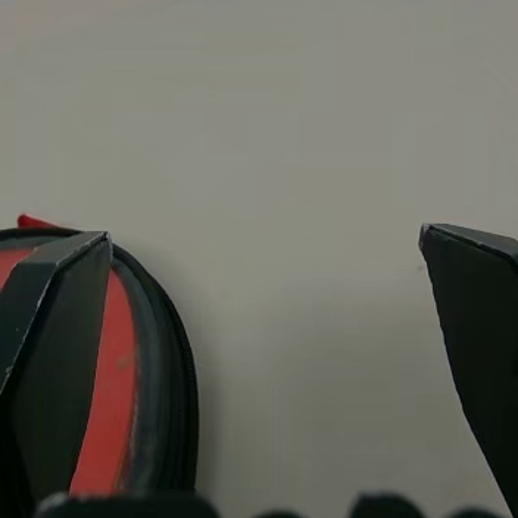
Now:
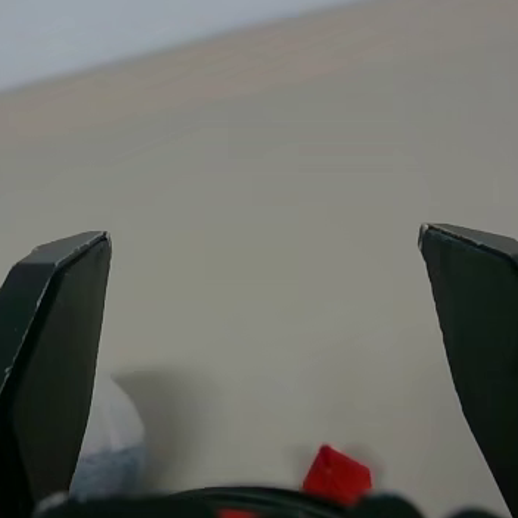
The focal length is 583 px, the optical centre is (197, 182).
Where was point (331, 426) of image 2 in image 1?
out of view
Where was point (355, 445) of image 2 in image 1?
out of view
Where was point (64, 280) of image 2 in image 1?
on the gripper
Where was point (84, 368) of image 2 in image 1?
on the gripper
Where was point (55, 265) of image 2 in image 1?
on the gripper
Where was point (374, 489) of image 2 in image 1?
hidden
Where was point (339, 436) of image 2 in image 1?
out of view
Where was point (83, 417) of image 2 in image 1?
on the gripper
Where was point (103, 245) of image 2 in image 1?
on the gripper
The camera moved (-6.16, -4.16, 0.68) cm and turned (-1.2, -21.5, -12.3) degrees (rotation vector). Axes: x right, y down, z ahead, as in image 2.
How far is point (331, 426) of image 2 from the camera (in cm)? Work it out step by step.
Match in image 1: out of view, so can't triangulate
Depth ≈ 21.5 cm
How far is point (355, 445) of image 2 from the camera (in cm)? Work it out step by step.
Match in image 1: out of view, so can't triangulate
Depth ≈ 20.5 cm
